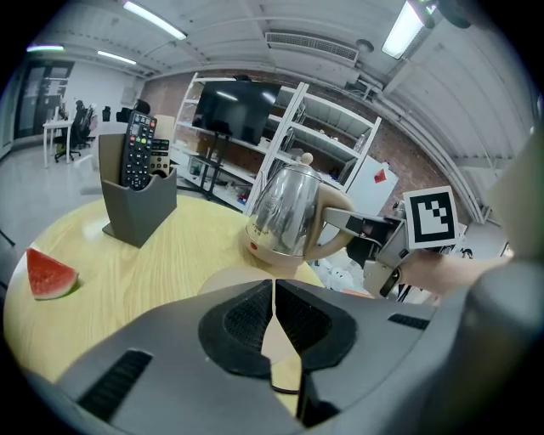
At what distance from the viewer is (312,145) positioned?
182.8 centimetres

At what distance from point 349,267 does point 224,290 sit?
177.4cm

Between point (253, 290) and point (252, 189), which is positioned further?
point (252, 189)

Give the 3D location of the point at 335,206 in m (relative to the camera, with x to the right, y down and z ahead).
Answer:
(0.109, -0.018, 0.208)

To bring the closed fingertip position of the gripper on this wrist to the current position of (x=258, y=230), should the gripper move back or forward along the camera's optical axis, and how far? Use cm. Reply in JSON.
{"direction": "forward", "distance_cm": 12.6}

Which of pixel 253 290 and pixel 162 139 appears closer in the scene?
pixel 253 290

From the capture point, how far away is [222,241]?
26.7 cm

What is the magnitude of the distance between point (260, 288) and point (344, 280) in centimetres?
155.3

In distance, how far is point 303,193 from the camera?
0.215m

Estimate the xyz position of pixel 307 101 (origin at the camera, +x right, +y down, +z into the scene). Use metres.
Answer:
(0.448, -1.492, 1.283)

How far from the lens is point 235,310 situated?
0.061 meters

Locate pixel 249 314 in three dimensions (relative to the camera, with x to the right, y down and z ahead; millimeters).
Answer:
(-14, 61, 68)

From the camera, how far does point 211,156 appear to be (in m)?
1.635

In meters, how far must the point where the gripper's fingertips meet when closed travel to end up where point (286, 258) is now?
0.120

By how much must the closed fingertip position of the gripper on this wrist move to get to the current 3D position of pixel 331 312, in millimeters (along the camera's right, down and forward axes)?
(24, -2, -54)

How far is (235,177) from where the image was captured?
2.307 m

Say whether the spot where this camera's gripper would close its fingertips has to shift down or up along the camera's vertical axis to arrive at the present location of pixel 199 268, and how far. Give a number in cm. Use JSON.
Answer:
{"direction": "down", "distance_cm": 3.1}

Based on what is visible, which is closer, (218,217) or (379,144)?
(218,217)

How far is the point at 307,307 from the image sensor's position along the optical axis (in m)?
0.065

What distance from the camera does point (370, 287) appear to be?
14.7cm

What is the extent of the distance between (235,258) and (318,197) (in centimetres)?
19.7

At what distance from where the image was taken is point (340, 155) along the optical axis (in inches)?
61.92

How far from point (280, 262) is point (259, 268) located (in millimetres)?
49

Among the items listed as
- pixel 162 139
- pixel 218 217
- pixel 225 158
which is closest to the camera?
pixel 162 139

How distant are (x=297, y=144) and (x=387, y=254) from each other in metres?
2.178

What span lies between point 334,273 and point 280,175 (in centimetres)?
152.3

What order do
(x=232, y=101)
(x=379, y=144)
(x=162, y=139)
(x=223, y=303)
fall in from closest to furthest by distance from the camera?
(x=223, y=303), (x=162, y=139), (x=232, y=101), (x=379, y=144)
